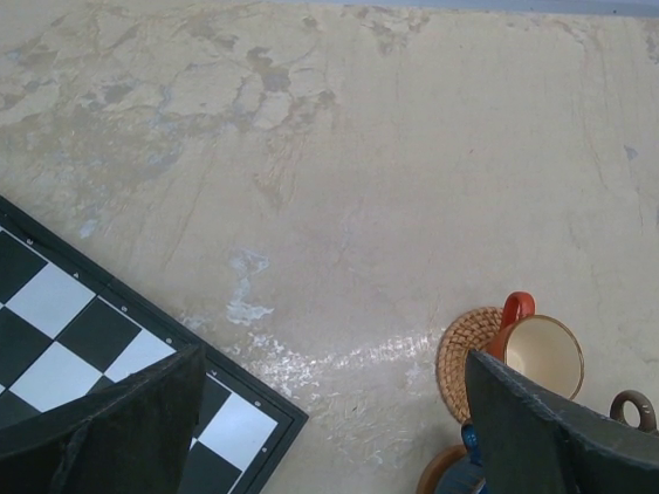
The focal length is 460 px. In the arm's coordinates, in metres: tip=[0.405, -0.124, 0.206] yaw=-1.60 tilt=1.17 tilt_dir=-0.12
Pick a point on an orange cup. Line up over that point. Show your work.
Orange cup: pixel (533, 342)
Going straight down, the gripper lands at: (286, 398)
Gap right in the image ≈ 0.175 m
Gap up in the image ≈ 0.041 m
Image right, in the arm's axes = (cos(yaw), sin(yaw)) = (cos(-1.60), sin(-1.60)) = (-0.029, -1.000)
Image up, in the arm's axes = (-sin(yaw), cos(yaw)) = (1.000, -0.029)
Move = gap right · image right + gap up · image up = 0.175 · (-0.029, -1.000) + 0.041 · (1.000, -0.029) = (0.036, -0.176) m
Target = tip + move = (0.405, -0.124) + (0.036, -0.176) = (0.441, -0.300) m
Length of the move = √(0.036² + (-0.176)²) = 0.180 m
Lined up already (within 0.02 m)? 0.180 ≥ 0.02, so no
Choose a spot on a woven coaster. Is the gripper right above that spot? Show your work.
Woven coaster: pixel (473, 330)
Going straight down, the gripper lands at: (286, 398)
Gap right in the image ≈ 0.148 m
Gap up in the image ≈ 0.057 m
Image right, in the arm's axes = (cos(yaw), sin(yaw)) = (cos(-1.60), sin(-1.60)) = (-0.029, -1.000)
Image up, in the arm's axes = (-sin(yaw), cos(yaw)) = (1.000, -0.029)
Move = gap right · image right + gap up · image up = 0.148 · (-0.029, -1.000) + 0.057 · (1.000, -0.029) = (0.053, -0.150) m
Target = tip + move = (0.405, -0.124) + (0.053, -0.150) = (0.458, -0.274) m
Length of the move = √(0.053² + (-0.150)²) = 0.159 m
Lined up (within 0.02 m)? 0.159 ≥ 0.02, so no
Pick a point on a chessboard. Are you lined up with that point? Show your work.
Chessboard: pixel (64, 330)
Going straight down, the gripper lands at: (286, 398)
Gap right in the image ≈ -0.139 m
Gap up in the image ≈ 0.037 m
Image right, in the arm's axes = (cos(yaw), sin(yaw)) = (cos(-1.60), sin(-1.60)) = (-0.029, -1.000)
Image up, in the arm's axes = (-sin(yaw), cos(yaw)) = (1.000, -0.029)
Move = gap right · image right + gap up · image up = -0.139 · (-0.029, -1.000) + 0.037 · (1.000, -0.029) = (0.041, 0.138) m
Target = tip + move = (0.405, -0.124) + (0.041, 0.138) = (0.446, 0.014) m
Length of the move = √(0.041² + 0.138²) = 0.144 m
Lined up (within 0.02 m)? 0.144 ≥ 0.02, so no
